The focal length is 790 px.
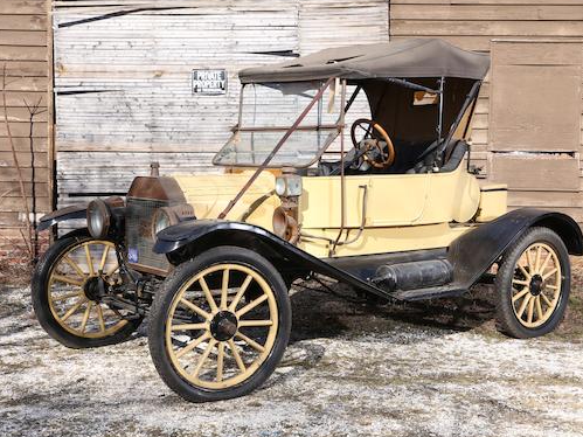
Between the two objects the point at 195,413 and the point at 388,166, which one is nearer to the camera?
the point at 195,413

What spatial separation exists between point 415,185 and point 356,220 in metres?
0.53

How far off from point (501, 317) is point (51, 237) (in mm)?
4858

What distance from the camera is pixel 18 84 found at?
8.34 meters

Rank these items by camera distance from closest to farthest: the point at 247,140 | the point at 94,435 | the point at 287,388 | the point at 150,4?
the point at 94,435 < the point at 287,388 < the point at 247,140 < the point at 150,4

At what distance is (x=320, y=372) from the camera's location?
474 centimetres

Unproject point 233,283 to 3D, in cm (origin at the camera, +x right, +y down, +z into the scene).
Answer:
(-38, 42, 520)

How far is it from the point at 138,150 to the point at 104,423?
4.84m

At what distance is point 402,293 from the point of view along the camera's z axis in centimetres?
497

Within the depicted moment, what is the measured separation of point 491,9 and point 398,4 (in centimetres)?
96

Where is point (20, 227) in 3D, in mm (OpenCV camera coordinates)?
(-2869, 92, 8464)

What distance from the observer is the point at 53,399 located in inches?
168

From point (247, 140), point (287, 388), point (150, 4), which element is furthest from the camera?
point (150, 4)

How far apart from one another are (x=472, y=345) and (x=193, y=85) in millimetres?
4299

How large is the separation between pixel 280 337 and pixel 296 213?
2.80 feet

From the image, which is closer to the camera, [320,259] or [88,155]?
[320,259]

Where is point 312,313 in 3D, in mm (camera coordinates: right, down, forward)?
(168, 759, 6319)

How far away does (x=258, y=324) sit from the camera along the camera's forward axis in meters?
4.35

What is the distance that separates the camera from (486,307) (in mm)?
6538

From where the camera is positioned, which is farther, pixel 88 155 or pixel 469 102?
pixel 88 155

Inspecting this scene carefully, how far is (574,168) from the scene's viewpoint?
324 inches

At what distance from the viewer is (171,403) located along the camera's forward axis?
13.6ft

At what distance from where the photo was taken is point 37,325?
597cm
